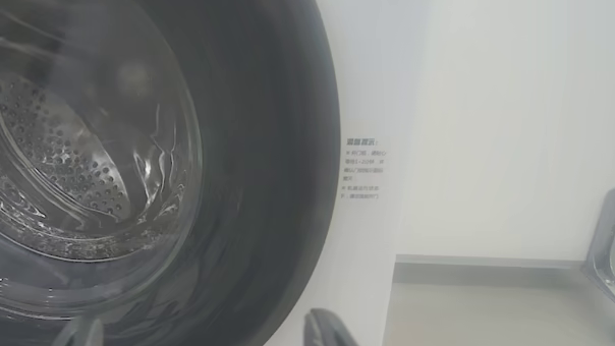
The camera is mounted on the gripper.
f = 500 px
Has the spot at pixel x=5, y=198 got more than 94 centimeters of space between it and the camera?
Nope
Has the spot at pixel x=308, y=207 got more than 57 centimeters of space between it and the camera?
Nope
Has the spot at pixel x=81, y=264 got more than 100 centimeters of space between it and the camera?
Nope
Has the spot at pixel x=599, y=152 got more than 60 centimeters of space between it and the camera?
Yep
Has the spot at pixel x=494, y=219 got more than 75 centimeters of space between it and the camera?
Yep
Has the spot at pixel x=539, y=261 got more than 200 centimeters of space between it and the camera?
Nope
